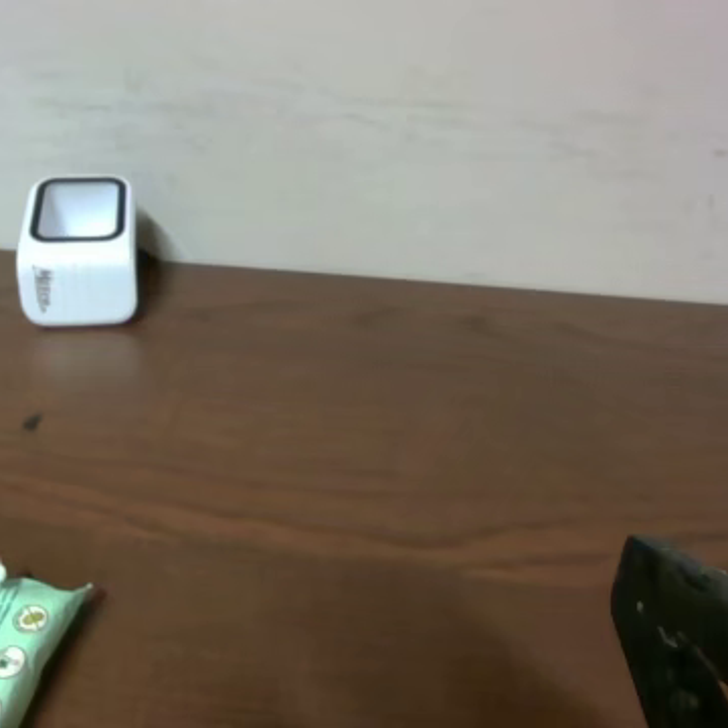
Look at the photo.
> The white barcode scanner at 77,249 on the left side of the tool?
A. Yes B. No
A
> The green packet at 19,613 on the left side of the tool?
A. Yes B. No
A
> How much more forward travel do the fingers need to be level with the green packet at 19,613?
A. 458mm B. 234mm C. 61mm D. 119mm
D
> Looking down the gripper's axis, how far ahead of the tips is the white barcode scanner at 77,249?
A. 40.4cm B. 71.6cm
A
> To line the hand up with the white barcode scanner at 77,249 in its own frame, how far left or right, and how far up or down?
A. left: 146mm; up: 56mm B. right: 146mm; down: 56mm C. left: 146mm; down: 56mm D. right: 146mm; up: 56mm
C
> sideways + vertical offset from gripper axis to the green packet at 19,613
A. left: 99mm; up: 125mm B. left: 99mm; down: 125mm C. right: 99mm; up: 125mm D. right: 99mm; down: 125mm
B
